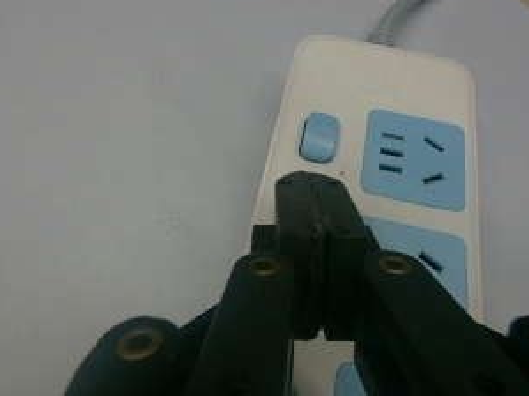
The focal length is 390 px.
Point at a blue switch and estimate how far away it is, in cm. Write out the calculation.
Position in the image: (319, 137)
Edge pixels: (303, 135), (336, 141)
Apparent size = sqrt((336 - 303)**2 + (141 - 135)**2) = 34 px
Physical size ~ 1.1 cm
Distance from the camera = focal length * physical size / apparent size = 390 * 1.1 / 34 = 12.6 cm
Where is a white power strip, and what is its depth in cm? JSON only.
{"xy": [379, 85], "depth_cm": 14.2}
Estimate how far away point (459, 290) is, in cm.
10.9
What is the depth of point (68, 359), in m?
0.12
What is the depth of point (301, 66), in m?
0.14
